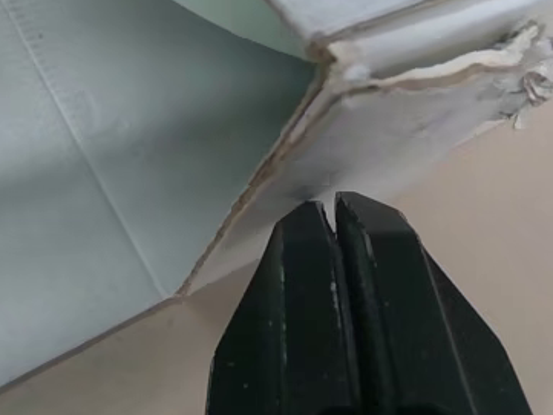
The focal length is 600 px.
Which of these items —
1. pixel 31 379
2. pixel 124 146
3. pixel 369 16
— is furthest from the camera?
pixel 124 146

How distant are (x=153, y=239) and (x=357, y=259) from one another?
6.7 centimetres

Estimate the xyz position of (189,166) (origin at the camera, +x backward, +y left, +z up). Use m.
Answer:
(-0.138, 0.020, 0.009)

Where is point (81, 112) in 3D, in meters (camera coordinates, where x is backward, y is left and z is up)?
(-0.136, 0.045, 0.022)

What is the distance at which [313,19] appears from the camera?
0.065 meters

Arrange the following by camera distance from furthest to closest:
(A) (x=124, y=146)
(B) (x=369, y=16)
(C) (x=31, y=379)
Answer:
(A) (x=124, y=146), (C) (x=31, y=379), (B) (x=369, y=16)

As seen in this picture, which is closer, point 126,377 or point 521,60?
point 521,60

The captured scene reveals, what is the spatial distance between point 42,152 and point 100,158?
0.012 metres

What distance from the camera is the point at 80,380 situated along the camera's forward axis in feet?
0.377

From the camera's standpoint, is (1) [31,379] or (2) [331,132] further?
(1) [31,379]

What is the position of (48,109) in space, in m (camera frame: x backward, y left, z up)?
(-0.134, 0.051, 0.022)

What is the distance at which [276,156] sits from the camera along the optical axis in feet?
0.256

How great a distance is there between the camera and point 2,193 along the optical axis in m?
0.124

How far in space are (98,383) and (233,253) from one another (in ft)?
0.115

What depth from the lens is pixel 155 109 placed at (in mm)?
142

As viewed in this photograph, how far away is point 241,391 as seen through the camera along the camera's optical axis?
0.063 m

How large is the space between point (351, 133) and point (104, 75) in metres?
0.084

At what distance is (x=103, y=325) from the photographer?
0.120m

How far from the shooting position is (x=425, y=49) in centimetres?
7.2

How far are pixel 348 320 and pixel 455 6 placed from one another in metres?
0.041

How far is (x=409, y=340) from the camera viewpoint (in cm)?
6.4

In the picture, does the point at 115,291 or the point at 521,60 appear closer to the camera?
the point at 521,60
